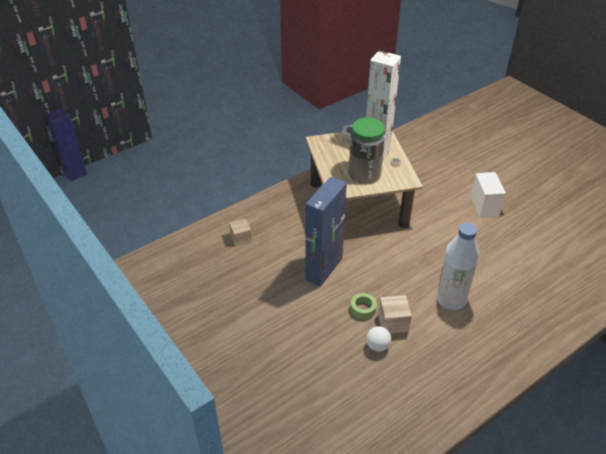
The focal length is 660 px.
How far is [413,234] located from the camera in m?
1.372

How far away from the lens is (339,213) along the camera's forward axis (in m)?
1.211

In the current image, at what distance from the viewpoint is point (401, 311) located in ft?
3.820

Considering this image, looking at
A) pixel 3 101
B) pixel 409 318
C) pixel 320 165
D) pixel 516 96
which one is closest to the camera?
pixel 409 318

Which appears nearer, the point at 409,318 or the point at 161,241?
the point at 409,318

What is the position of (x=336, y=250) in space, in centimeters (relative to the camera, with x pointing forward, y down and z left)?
(127.2, 4.6, -6.5)

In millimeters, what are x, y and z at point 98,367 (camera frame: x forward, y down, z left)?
(928, 198, 288)

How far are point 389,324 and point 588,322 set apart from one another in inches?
14.58

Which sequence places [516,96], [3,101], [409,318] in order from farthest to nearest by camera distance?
[3,101]
[516,96]
[409,318]

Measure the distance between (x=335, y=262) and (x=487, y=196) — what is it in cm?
35.3

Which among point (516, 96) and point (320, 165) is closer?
point (320, 165)

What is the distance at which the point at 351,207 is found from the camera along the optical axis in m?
1.434

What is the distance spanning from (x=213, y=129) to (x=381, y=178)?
155.7 centimetres

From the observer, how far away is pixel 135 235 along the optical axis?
7.520 feet

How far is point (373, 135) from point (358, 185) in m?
0.119

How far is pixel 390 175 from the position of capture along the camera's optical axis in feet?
4.345

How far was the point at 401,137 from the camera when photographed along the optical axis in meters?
1.621

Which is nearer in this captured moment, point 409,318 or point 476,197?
point 409,318

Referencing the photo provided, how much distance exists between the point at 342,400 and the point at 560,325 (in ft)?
1.421

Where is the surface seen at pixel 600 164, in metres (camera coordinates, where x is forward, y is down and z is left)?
(1.543, -0.146, -0.697)

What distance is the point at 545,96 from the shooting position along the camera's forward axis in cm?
175.4

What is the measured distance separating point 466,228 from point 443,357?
0.231 m

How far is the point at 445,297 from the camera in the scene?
121.6 cm
